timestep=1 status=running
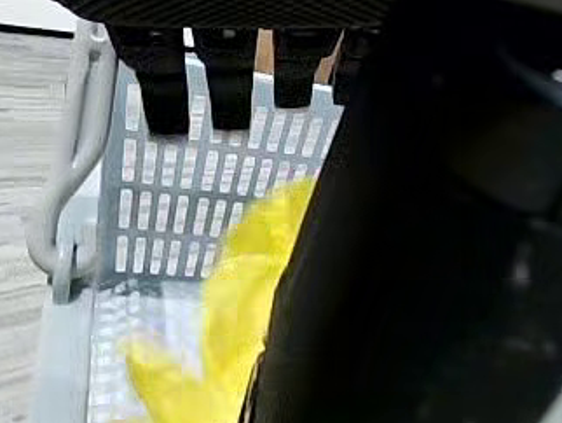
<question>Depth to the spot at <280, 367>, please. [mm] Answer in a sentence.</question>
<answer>In this image, the depth of the spot at <280, 367> is roughly 85 mm.</answer>
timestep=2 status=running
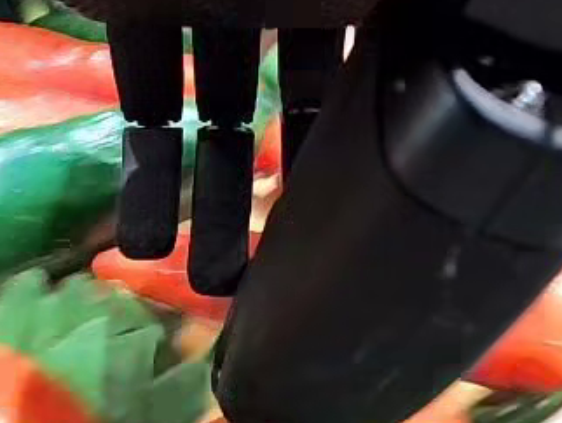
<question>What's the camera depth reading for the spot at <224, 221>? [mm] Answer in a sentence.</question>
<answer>By my estimate, the spot at <224, 221> is 132 mm from the camera.</answer>
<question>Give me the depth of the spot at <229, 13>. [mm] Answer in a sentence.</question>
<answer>The spot at <229, 13> appears at a camera distance of 79 mm.</answer>
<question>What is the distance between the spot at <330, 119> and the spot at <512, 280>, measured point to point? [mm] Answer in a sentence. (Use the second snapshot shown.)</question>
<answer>The Euclidean distance from the spot at <330, 119> to the spot at <512, 280> measures 27 mm.</answer>
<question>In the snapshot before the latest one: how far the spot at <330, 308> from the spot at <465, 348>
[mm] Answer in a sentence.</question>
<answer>Measured in 3D, the distance from the spot at <330, 308> to the spot at <465, 348> is 17 mm.</answer>
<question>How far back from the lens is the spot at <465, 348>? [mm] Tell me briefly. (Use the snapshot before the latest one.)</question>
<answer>The spot at <465, 348> is at a depth of 65 mm.</answer>
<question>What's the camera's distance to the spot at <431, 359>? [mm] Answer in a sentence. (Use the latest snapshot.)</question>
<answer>Relative to the camera, the spot at <431, 359> sits at a depth of 71 mm.</answer>
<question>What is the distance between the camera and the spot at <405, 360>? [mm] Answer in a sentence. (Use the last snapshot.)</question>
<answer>By my estimate, the spot at <405, 360> is 72 mm from the camera.</answer>
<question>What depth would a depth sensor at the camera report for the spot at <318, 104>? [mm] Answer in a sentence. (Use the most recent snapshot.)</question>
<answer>The spot at <318, 104> lies at roughly 132 mm from the camera.</answer>
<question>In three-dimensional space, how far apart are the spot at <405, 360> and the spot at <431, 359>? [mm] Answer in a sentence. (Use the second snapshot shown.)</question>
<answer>The straight-line distance between the spot at <405, 360> and the spot at <431, 359> is 3 mm.</answer>
